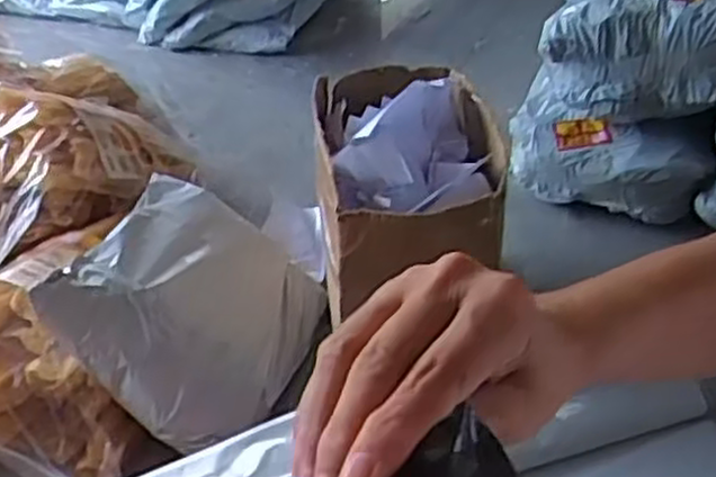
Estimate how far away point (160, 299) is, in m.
1.088
